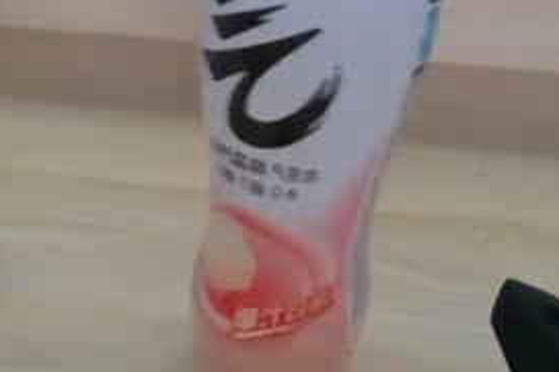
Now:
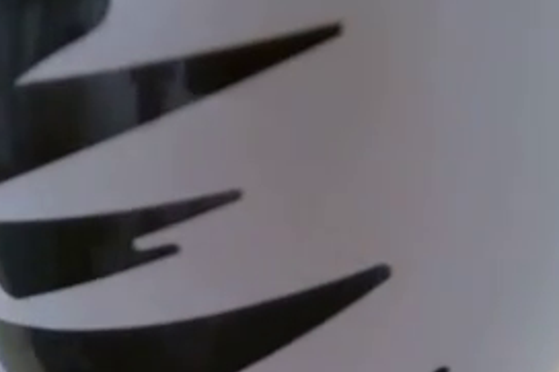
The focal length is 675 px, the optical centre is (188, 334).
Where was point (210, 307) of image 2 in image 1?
out of view
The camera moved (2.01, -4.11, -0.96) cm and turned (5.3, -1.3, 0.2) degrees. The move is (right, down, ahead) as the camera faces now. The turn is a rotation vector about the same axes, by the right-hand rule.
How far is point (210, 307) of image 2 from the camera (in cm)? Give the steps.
Same point in image 1: out of view, so can't triangulate
Estimated depth ≈ 5.8 cm
